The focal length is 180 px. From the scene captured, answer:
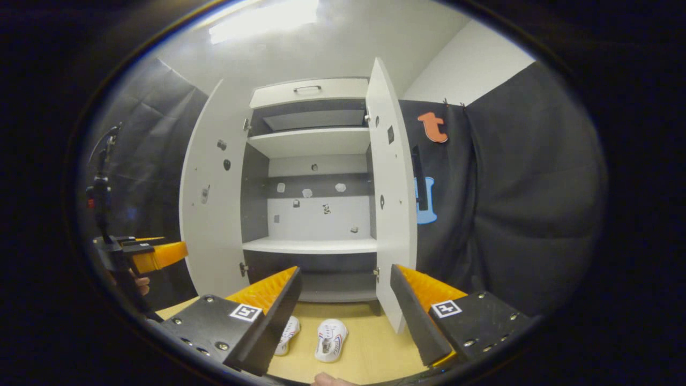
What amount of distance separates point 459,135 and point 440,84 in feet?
3.061

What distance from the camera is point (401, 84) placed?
6.332ft

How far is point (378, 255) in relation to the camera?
0.485 m

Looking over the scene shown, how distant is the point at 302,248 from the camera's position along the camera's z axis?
531 mm

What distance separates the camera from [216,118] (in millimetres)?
364

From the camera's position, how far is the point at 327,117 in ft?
2.440

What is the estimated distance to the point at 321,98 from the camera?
0.592m

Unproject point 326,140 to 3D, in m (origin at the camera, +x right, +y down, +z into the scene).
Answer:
(-0.071, -0.267, 0.669)

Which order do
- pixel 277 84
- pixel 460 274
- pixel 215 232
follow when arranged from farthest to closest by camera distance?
pixel 460 274, pixel 277 84, pixel 215 232

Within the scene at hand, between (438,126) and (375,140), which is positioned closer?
(375,140)

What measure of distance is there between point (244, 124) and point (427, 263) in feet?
4.379

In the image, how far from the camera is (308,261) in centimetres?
75.8

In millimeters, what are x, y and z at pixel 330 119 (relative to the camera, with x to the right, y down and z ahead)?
(-66, -432, 758)

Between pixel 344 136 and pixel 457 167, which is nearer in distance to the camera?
pixel 344 136

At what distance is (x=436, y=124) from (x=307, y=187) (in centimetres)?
102.6

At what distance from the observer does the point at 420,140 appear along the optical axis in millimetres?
1015

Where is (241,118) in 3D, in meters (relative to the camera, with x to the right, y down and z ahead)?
(-0.395, -0.343, 0.508)

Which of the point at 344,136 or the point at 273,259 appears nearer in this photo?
the point at 344,136

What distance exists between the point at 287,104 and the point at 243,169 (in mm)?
358

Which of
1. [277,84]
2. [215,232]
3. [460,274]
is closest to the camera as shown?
[215,232]

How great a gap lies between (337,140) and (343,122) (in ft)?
0.664

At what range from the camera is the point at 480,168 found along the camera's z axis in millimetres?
903

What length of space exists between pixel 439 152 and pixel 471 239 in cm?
74.1
